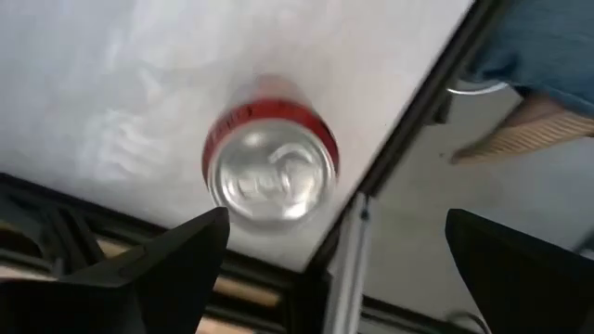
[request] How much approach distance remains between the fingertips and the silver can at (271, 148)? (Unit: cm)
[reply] 2.3
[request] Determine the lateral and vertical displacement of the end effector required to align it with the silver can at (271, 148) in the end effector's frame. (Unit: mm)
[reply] left 22; up 21
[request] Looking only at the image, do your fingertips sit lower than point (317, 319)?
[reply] no
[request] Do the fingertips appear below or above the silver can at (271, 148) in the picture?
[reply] below
